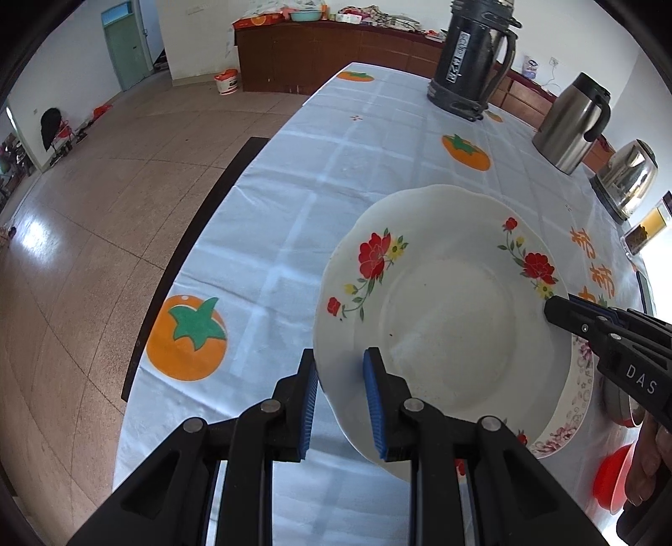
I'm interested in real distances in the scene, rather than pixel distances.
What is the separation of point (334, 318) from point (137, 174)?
226.3 cm

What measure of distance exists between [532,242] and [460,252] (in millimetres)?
57

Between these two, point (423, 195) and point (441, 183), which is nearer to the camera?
point (423, 195)

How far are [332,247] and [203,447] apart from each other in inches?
8.09

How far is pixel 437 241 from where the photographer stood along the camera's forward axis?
0.497 feet

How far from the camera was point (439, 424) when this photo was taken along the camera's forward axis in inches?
2.62

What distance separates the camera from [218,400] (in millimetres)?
179

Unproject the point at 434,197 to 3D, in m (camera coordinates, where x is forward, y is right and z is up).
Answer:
(0.142, 0.058, 0.056)

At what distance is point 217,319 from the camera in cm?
20.6

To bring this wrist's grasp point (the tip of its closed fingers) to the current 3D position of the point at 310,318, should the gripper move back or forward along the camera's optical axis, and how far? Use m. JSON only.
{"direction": "forward", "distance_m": 0.080}

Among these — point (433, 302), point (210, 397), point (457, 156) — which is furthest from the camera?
point (457, 156)

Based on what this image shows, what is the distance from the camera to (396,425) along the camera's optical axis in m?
0.07

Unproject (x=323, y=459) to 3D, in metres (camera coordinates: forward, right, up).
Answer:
(0.166, -0.012, -0.130)

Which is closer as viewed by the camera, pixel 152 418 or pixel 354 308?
pixel 354 308

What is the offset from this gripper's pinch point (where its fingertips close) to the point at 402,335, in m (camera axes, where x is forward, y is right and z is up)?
(0.016, 0.037, 0.008)

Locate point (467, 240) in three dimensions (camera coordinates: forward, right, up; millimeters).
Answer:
(152, 84, 32)

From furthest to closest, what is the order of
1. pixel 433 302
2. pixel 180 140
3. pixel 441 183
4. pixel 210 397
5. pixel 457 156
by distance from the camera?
pixel 180 140, pixel 457 156, pixel 441 183, pixel 210 397, pixel 433 302

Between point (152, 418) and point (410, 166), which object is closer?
point (152, 418)

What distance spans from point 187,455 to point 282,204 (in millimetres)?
251

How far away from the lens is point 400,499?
0.15 m

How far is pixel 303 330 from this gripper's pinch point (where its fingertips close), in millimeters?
82

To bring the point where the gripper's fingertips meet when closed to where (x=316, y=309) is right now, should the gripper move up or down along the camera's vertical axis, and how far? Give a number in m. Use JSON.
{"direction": "up", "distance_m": 0.025}

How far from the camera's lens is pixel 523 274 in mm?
148

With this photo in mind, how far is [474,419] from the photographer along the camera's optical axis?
128 millimetres

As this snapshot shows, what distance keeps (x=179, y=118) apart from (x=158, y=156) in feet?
2.19

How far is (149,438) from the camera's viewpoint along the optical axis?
155 mm

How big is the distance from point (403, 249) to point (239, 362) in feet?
0.50
